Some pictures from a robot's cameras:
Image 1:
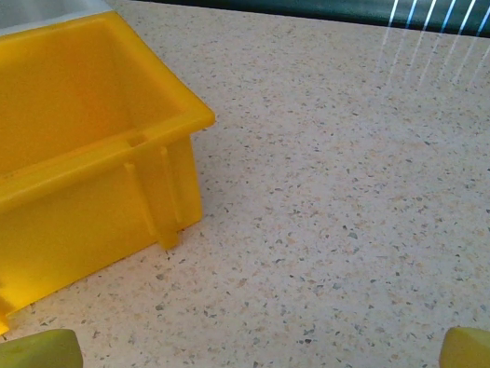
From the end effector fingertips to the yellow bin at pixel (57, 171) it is 9.6 centimeters.
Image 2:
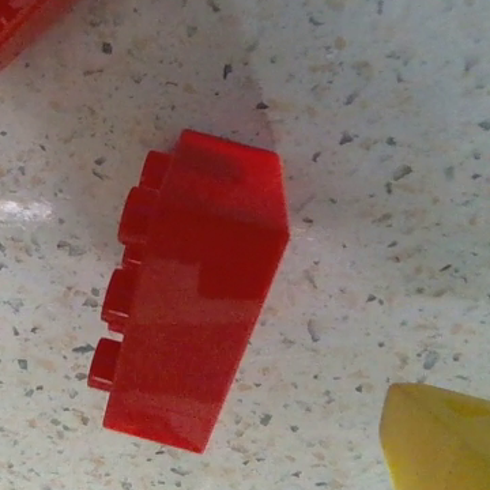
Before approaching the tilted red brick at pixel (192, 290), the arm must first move 0.1 centimeters right and 2.6 centimeters up.
